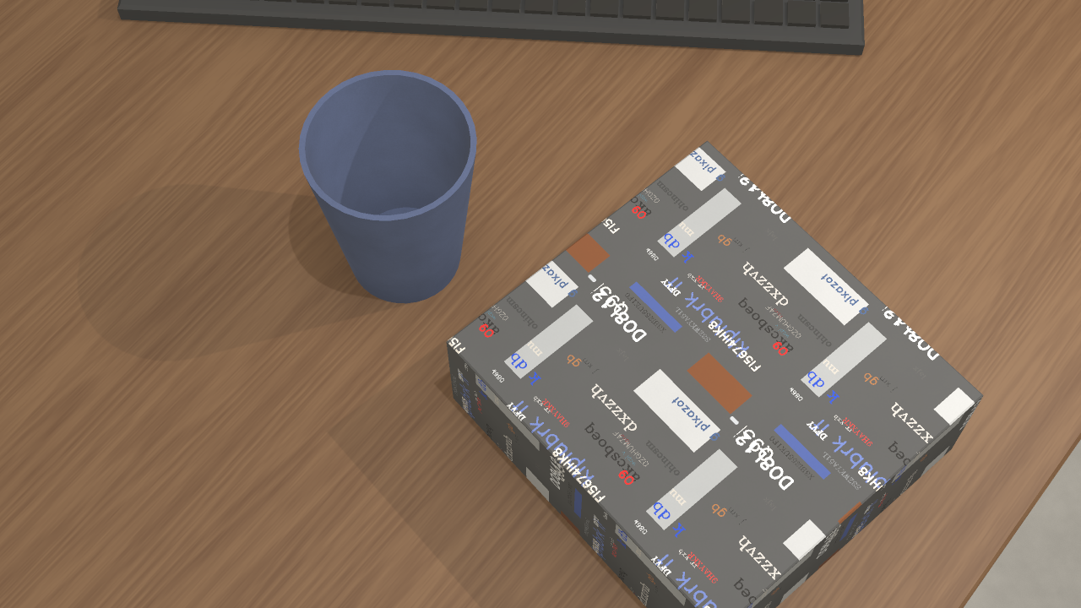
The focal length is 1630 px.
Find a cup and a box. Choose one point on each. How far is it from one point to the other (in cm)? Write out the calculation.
Cup: at (391, 171), depth ≈ 87.3 cm
Box: at (708, 393), depth ≈ 77.8 cm
Difference in the image plane ≈ 19.6 cm
Depth difference = 87.3 − 77.8 = 9.5 cm
Distance = √(difference in the image plane² + depth difference²) = √(19.6² + 9.5²) = 21.8 cm
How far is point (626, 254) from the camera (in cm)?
81.1
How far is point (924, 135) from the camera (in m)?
0.926
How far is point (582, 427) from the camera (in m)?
0.770
